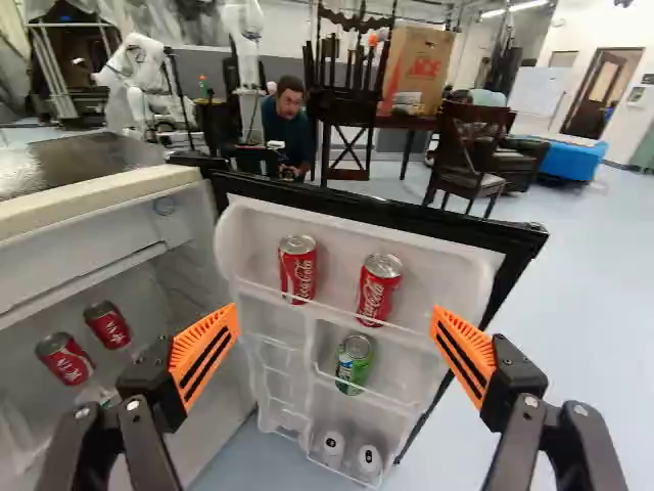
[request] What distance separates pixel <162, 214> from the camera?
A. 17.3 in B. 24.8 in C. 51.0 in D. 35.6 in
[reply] A
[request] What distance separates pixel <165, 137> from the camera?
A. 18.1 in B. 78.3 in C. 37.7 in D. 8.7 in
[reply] B
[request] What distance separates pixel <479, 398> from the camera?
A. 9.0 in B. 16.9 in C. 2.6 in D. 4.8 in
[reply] D
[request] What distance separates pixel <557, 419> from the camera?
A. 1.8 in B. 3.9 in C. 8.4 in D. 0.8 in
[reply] B
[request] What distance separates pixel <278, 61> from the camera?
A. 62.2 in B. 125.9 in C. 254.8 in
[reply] B
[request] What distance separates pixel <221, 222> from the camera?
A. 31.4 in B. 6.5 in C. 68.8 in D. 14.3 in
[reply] D
